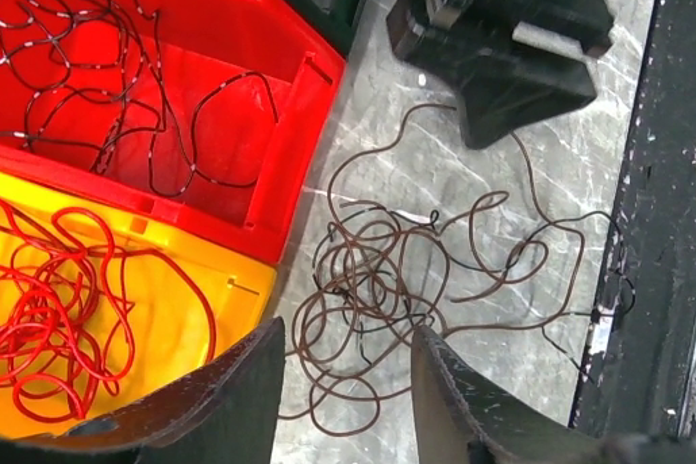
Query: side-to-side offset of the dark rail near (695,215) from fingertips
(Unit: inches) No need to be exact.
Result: right 8 in
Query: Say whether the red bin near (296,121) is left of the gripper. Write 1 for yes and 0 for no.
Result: 1
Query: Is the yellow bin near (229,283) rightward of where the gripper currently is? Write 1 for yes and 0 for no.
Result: 0
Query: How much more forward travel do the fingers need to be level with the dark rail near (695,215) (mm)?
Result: about 155 mm
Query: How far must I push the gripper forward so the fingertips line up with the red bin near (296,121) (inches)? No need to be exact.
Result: about 6 in
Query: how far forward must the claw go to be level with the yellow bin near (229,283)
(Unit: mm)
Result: about 82 mm
